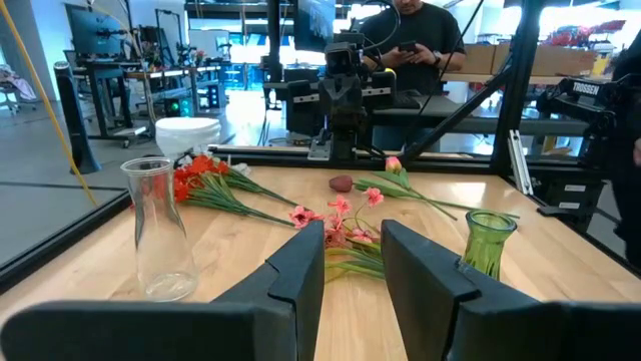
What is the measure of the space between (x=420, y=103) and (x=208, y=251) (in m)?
1.228

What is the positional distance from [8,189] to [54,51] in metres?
2.794

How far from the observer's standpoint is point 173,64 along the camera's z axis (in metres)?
4.152

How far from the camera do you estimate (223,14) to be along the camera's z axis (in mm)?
4386

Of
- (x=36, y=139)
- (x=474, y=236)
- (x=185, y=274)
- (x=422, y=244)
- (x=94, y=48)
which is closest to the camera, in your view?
(x=422, y=244)

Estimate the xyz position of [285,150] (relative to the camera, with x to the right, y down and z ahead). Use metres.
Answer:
(-0.097, -0.086, 0.840)

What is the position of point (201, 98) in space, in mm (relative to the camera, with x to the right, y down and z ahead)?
(-1688, -1185, 4491)

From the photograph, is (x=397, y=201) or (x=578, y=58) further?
(x=578, y=58)

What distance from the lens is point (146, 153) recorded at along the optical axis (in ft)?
12.563

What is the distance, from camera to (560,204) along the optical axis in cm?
81.5

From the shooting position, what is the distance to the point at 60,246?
41.6 centimetres

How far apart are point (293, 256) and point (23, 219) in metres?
3.100

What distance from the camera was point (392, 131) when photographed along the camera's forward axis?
139.2cm

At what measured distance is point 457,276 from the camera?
6.8 cm

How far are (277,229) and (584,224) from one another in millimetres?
817

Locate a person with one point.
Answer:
(420, 50)

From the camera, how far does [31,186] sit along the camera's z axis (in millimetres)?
2871

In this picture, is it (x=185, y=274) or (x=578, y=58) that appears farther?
(x=578, y=58)
